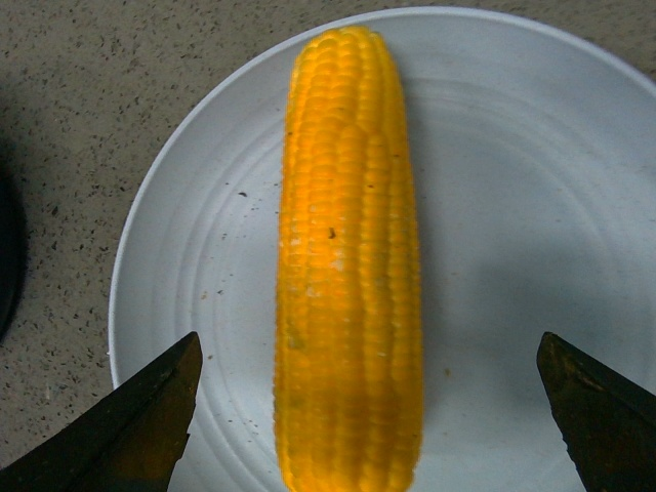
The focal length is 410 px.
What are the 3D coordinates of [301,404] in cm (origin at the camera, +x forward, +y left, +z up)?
(12.0, 0.8, -4.5)

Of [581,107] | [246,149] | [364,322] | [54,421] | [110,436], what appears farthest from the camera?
[54,421]

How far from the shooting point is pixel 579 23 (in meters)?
0.160

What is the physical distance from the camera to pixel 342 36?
134 mm

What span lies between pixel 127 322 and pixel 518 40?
0.176m

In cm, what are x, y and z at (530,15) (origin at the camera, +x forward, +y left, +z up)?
(16.4, -8.2, 9.5)

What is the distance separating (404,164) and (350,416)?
0.079m

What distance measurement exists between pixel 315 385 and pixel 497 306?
79 mm

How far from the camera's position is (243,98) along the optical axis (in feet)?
0.514

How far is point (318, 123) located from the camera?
0.418 ft

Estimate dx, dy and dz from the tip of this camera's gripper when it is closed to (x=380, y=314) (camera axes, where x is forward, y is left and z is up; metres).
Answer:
(0.018, -0.007, 0.004)

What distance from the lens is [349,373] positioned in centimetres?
11.6

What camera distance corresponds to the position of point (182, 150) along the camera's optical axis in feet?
0.523

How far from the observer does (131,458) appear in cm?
7.1

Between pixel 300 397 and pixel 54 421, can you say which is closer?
pixel 300 397

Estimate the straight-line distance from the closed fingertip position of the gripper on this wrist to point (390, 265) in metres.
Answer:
0.030

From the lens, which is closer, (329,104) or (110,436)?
(110,436)

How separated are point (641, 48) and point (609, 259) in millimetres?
84

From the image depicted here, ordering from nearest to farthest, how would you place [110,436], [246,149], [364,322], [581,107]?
[110,436], [364,322], [581,107], [246,149]

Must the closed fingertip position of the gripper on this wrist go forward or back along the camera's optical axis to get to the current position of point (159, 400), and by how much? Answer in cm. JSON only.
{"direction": "back", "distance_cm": 2.2}

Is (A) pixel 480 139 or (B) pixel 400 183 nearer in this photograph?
(B) pixel 400 183

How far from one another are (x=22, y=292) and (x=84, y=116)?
3.70 inches

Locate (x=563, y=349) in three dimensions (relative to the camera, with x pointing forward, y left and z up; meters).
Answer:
(0.092, -0.053, -0.022)

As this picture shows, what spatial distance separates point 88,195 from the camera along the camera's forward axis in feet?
0.653

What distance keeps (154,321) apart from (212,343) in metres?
0.026

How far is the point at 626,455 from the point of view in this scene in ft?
0.247

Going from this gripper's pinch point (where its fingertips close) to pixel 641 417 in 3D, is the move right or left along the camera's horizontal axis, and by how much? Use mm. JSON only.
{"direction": "right", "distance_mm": 47}
